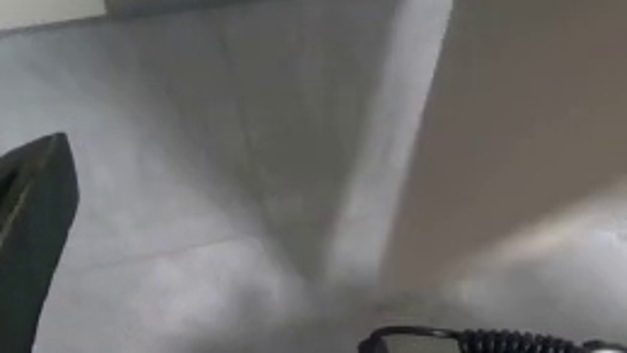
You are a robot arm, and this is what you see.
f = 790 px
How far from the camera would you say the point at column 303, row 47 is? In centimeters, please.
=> 83.9 cm.
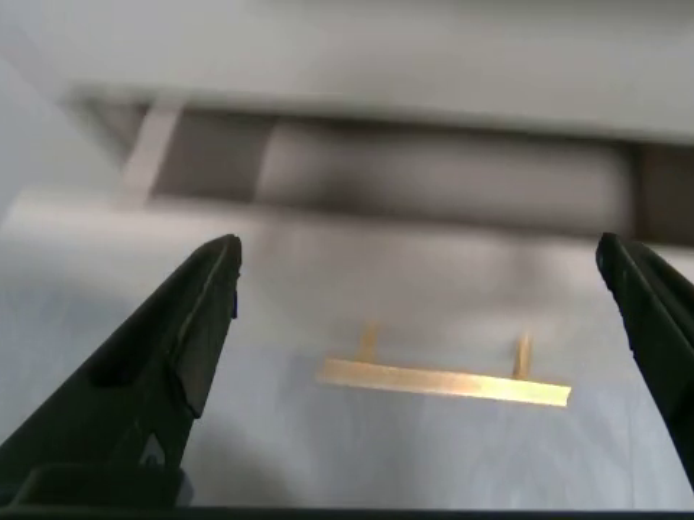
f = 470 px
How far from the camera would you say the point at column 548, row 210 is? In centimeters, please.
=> 36.3 cm.
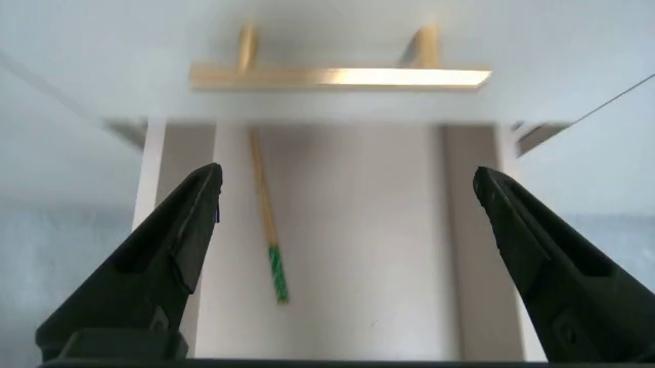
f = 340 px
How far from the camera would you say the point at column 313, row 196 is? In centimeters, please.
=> 44.2 cm.
